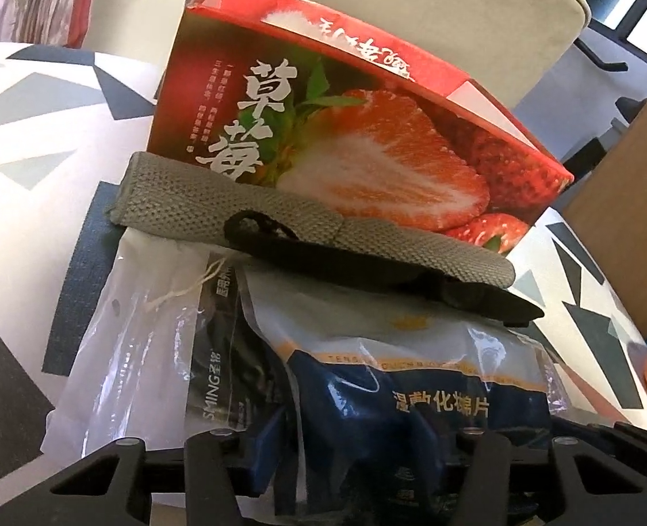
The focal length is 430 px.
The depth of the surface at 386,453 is 13.3cm.
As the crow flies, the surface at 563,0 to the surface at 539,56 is 9.8cm.
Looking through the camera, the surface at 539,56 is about 45.9cm away.
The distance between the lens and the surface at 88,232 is 22.7cm.
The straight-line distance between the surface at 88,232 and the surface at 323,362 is 16.8cm.
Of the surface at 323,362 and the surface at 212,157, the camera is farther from the surface at 212,157.
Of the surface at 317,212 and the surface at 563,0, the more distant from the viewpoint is the surface at 563,0.
